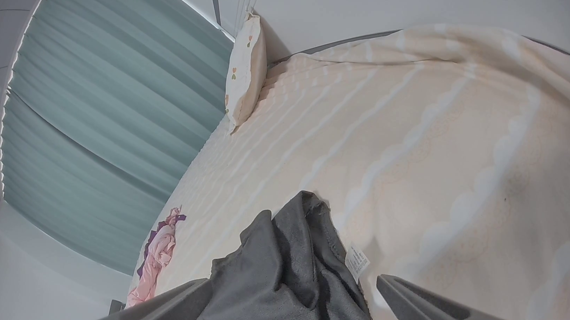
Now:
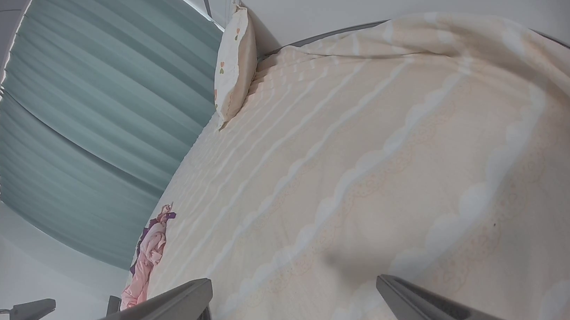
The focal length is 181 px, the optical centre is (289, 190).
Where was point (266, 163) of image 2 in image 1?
[287, 161]
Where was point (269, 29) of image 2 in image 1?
[280, 37]
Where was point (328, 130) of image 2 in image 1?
[348, 129]
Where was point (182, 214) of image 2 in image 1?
[194, 215]
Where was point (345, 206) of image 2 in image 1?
[373, 193]
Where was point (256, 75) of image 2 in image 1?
[266, 81]
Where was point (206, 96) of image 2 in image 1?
[214, 102]
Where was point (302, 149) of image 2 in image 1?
[324, 147]
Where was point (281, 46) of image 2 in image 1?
[291, 54]
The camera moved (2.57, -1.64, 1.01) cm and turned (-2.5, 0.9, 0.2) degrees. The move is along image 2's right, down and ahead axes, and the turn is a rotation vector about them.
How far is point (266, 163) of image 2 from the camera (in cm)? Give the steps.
Same point in image 1: (287, 161)
Lens distortion: small
Corrected for the turn = (287, 161) rotated by (2.5, -0.9, -0.2) degrees = (284, 153)
Parallax in x = 284 - 266 = 18 px
Pixels from centre = 284 - 289 = -5 px
Depth = (focal length * move right - pixels from centre * move ahead) / parallax = (181 * 2.57 - (-5) * 1.01) / 18 = (465.17 - (-5.05)) / 18 = 470.22 / 18 = 26.1 cm
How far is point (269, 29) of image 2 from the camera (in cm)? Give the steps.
Same point in image 1: (280, 37)
Lens distortion: too large to triangulate
Estimated depth: about 46.9 cm
